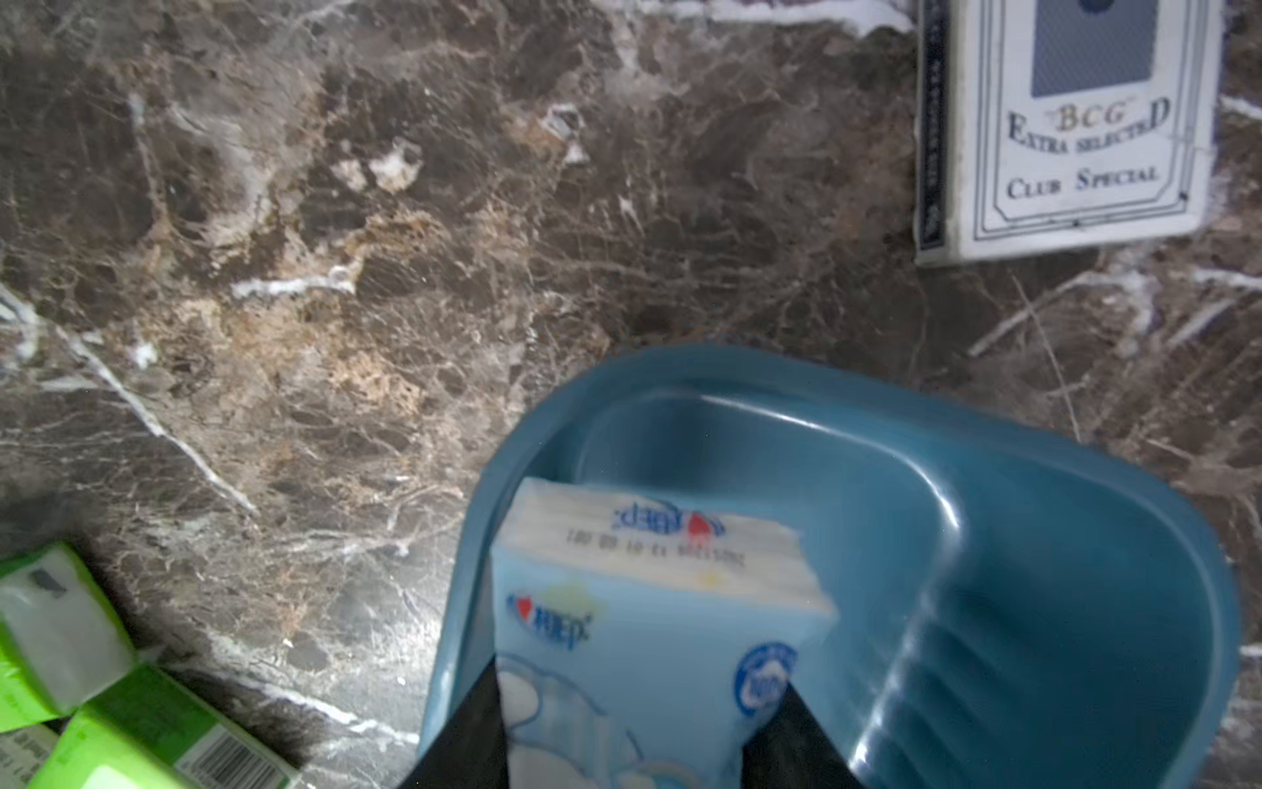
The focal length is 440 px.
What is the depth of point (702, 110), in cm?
13.5
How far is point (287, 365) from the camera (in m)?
0.15
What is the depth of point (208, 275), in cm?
14.9
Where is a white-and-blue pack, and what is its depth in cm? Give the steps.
Location: (659, 606)
Endpoints: (495, 633), (824, 633)
Size in the image = 824 − 495 = 329 px
True size ≈ 4.6 cm
Depth = focal length × true size / size in the image = 440 × 4.6 / 329 = 6.2 cm
